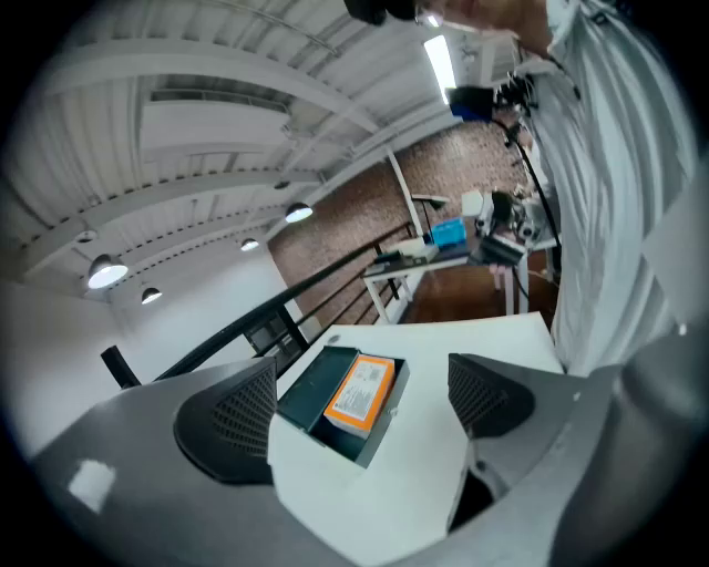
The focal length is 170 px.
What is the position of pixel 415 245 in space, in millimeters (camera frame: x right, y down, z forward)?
(537, -321, 1448)

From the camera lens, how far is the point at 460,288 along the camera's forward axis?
2107 mm

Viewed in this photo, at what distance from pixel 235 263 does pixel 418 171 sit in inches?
249.04

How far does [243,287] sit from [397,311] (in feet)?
19.08

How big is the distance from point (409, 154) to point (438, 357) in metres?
3.66

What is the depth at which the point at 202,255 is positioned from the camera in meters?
4.35

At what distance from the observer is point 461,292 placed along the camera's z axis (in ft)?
6.63

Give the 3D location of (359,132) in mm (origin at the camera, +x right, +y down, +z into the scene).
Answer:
(54, -2766, 2508)

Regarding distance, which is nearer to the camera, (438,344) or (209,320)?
(438,344)

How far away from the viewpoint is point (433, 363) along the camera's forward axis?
381mm

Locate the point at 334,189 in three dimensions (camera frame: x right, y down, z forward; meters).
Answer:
(-0.576, -2.327, 3.950)

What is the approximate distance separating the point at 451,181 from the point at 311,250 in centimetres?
434.1

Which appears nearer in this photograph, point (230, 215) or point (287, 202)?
point (230, 215)

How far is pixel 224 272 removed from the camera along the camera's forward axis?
195.35 inches

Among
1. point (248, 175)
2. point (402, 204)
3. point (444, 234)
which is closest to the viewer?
point (444, 234)

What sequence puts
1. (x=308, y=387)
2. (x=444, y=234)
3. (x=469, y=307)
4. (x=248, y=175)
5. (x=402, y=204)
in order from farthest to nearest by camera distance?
(x=402, y=204)
(x=248, y=175)
(x=469, y=307)
(x=444, y=234)
(x=308, y=387)

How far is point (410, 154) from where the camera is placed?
2.74 meters

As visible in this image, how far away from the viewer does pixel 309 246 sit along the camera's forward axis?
5.32 metres

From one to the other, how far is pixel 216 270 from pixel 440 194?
6.81 meters

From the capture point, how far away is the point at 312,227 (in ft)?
16.00

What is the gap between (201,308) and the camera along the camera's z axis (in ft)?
13.73

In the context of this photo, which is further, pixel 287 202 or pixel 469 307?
pixel 287 202

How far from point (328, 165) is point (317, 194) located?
0.81 m
